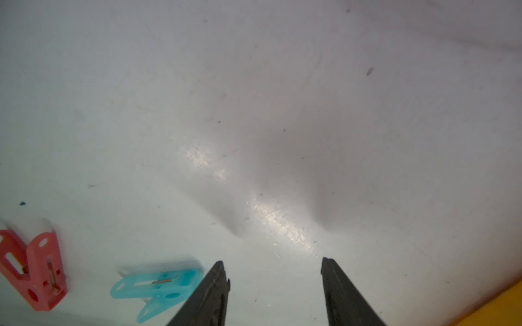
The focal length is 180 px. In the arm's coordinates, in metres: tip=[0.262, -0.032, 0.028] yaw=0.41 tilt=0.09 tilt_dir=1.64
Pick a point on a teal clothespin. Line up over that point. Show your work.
Teal clothespin: at (169, 287)
Going straight down, the gripper lands at: (266, 241)
Error right in the image ≈ -0.061 m
Error up in the image ≈ -0.027 m
Image right, in the arm's axes = (cos(yaw), sin(yaw)) = (cos(0.41), sin(0.41)) = (0.917, 0.399)
Image up, in the arm's axes = (-sin(yaw), cos(yaw)) = (-0.399, 0.917)
Move = error right × image right + error up × image up = -0.061 × (0.917, 0.399) + (-0.027) × (-0.399, 0.917) = (-0.045, -0.049) m
Goal = tip + move = (0.262, -0.032) + (-0.045, -0.049) = (0.217, -0.081) m
Distance to move = √((-0.045)² + (-0.049)²) = 0.067 m
Lined up to begin with (within 0.02 m)? 0.067 ≥ 0.02, so no
